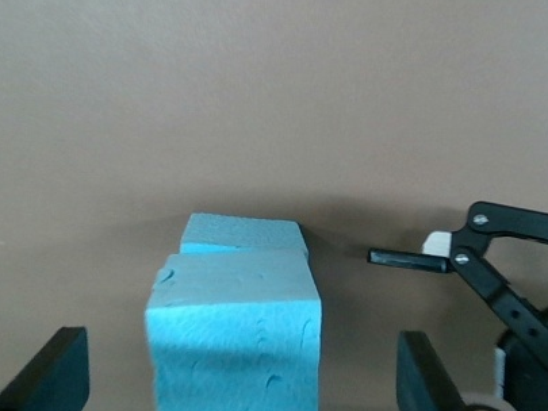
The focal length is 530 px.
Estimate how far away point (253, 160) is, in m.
0.287
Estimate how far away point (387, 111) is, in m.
0.289
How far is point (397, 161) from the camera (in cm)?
29.3
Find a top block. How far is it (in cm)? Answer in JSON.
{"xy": [236, 361], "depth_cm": 16.7}
